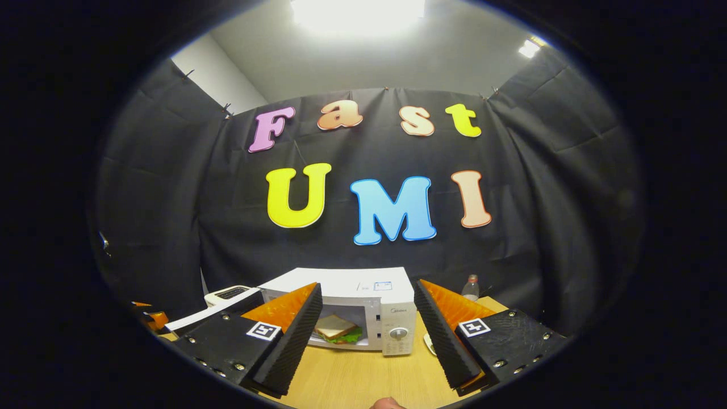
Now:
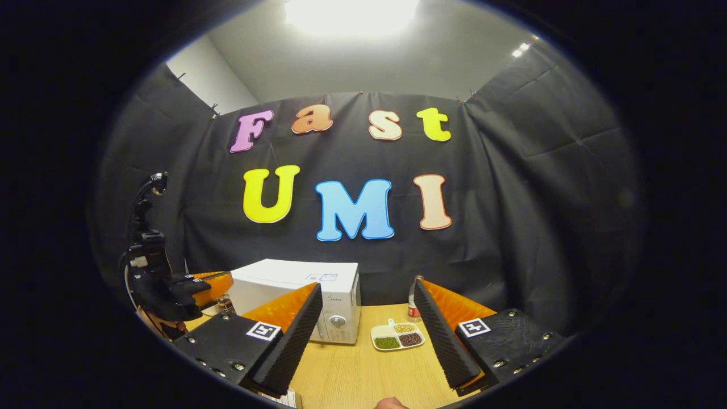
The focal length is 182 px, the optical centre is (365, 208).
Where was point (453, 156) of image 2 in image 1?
[485, 152]
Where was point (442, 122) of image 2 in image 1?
[471, 118]
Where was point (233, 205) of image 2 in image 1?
[255, 209]
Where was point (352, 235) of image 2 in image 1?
[392, 237]
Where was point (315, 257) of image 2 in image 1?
[354, 263]
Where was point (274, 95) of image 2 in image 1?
[287, 98]
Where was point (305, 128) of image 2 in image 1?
[333, 123]
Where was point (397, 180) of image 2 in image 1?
[435, 177]
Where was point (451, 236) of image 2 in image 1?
[491, 233]
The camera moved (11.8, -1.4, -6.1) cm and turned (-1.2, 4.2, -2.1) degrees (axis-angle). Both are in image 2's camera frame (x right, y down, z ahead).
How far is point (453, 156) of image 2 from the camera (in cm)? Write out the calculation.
Same point in image 1: (485, 152)
Lens distortion: too large to triangulate
Depth ≈ 87.6 cm
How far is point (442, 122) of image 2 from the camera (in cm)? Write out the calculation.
Same point in image 1: (471, 118)
Lens distortion: too large to triangulate
Depth ≈ 90.5 cm
